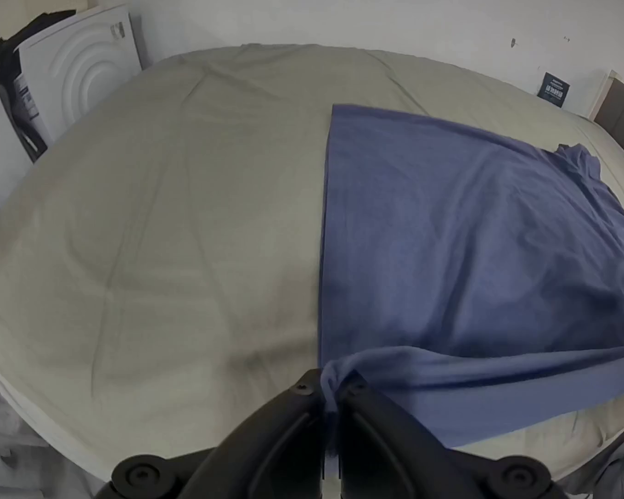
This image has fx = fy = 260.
Is the surface at [437, 335] more distant from the camera than 32 cm? True or false?
false
Is the surface at [355, 400] more distant from the camera than 3.6 cm? True or false?
true
Would the surface at [334, 358] be more than 10 cm from the camera in this shot? True or false?
true
What's the difference between how far the surface at [322, 147] is and how far the surface at [313, 397] is from the camera, in centimeters? A rough figure will do. Digits only.
23
What distance is there between the surface at [128, 243] and the surface at [437, 335], in centimeters? A rough figure will do. Digits only.
31
What's the depth to the surface at [128, 243], in centimeters? A rough figure will do. Digits only.
24
is the surface at [280, 233] further away than 12 cm from cam
True or false?
true
